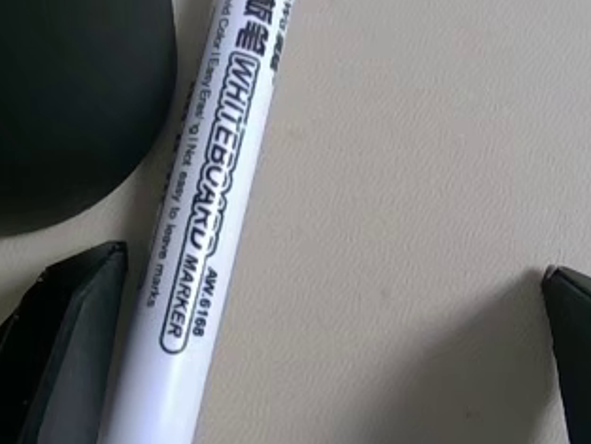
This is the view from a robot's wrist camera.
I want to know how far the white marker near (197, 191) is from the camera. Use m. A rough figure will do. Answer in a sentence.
From the lens, the white marker near (197, 191) is about 0.13 m away.

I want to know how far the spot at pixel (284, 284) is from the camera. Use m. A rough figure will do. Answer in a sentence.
The camera sees the spot at pixel (284, 284) at a depth of 0.13 m.

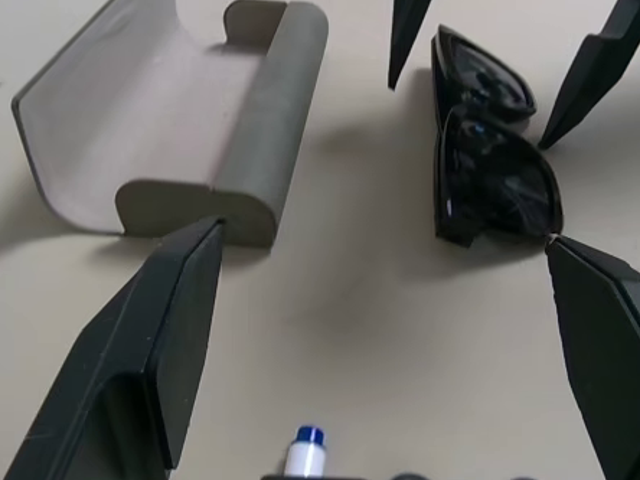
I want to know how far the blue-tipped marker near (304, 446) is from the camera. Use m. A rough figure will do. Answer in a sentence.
From the lens, the blue-tipped marker near (304, 446) is about 0.16 m away.

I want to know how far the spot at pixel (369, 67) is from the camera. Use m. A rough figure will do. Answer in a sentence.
The camera sees the spot at pixel (369, 67) at a depth of 0.30 m.

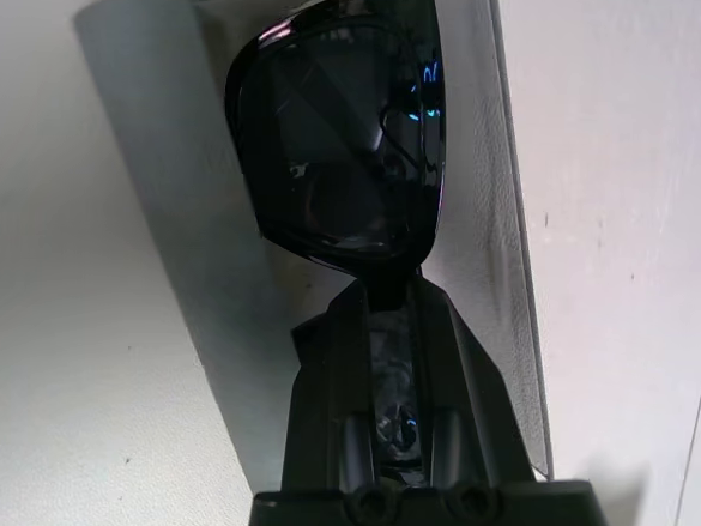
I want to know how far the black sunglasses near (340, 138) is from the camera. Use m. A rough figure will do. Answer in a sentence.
From the lens, the black sunglasses near (340, 138) is about 0.12 m away.

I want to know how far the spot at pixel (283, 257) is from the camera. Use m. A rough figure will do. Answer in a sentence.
The camera sees the spot at pixel (283, 257) at a depth of 0.14 m.

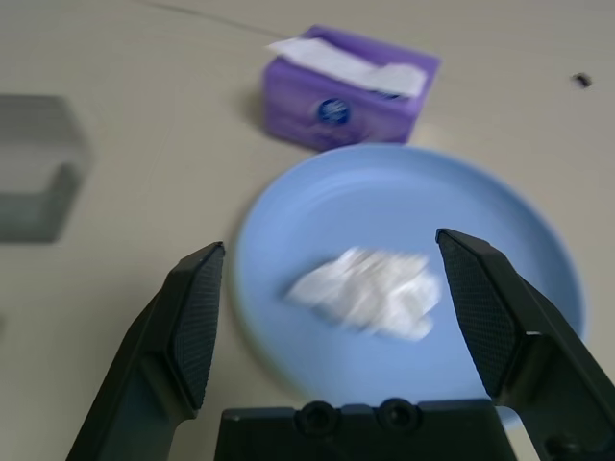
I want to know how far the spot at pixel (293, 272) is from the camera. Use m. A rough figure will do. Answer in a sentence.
From the lens, the spot at pixel (293, 272) is about 0.24 m away.

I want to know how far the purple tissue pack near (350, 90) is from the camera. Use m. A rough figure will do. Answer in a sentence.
The camera sees the purple tissue pack near (350, 90) at a depth of 0.27 m.

